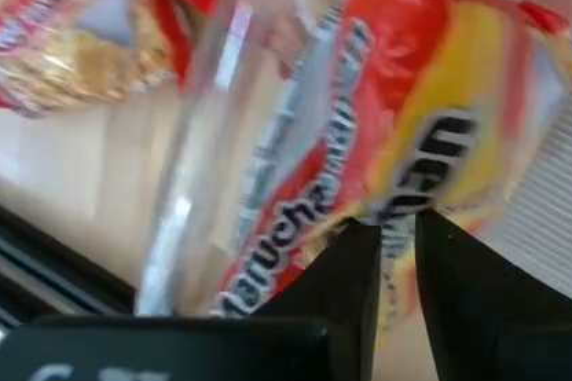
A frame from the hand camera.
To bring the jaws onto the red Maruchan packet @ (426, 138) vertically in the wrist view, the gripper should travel 2.5 centimetres up.
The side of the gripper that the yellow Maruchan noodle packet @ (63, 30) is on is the left.
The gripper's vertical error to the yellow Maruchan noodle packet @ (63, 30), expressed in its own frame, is 3.8 centimetres up.
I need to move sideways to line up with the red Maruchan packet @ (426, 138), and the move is 0.5 centimetres right.
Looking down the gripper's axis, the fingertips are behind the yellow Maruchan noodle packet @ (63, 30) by 9.4 centimetres.
